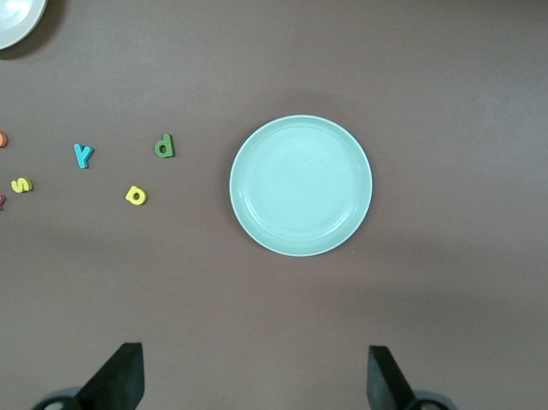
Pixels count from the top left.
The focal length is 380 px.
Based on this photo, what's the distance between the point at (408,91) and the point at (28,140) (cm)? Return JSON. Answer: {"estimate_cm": 54.8}
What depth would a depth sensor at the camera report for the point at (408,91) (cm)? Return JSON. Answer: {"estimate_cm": 53.0}
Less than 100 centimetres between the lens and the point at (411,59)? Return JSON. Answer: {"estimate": true}
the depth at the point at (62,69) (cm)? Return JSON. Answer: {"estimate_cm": 54.4}
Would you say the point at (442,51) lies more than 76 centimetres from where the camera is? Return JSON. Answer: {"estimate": false}
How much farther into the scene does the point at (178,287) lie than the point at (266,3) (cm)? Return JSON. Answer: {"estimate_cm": 7.9}
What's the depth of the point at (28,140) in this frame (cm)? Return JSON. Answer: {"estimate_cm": 56.4}
